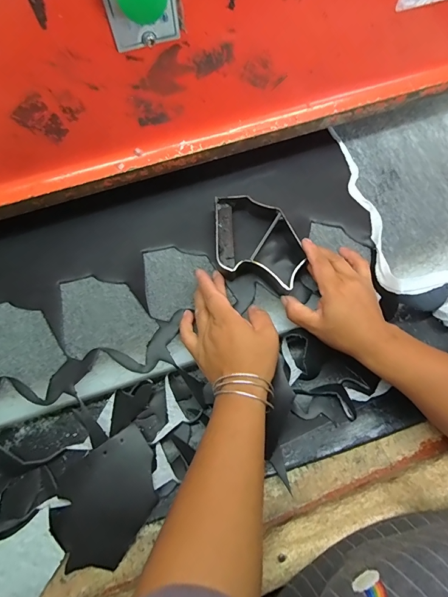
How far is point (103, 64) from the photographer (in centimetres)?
31.6

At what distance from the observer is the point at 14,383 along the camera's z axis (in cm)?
40.6

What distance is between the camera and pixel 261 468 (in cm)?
30.8

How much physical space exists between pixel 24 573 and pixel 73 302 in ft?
0.911

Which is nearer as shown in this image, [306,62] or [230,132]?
[306,62]

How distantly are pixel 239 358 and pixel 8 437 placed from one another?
0.974ft

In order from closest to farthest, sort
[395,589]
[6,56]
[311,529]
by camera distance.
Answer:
[395,589] < [6,56] < [311,529]

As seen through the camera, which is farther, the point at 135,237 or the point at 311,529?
the point at 135,237

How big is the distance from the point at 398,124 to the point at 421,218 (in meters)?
0.174

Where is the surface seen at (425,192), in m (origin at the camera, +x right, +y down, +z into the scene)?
(0.292, -0.155, 0.485)

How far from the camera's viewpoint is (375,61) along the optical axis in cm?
42.8

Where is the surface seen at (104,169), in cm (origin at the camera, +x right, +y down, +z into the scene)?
(-14.8, -16.1, 41.9)

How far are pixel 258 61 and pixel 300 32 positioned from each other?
0.167 ft

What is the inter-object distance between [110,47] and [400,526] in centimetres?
49.0

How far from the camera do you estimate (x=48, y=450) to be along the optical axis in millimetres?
414

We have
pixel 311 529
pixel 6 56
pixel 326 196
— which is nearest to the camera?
pixel 6 56

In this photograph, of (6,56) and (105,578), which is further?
(105,578)

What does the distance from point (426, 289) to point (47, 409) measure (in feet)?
1.558

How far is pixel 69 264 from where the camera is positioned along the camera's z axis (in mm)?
450

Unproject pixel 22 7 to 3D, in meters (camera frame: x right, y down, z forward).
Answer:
(-0.157, -0.228, 0.258)

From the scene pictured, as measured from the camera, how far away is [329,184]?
48.7 cm

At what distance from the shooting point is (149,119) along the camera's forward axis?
1.272ft

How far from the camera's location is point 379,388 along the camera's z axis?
41.8cm
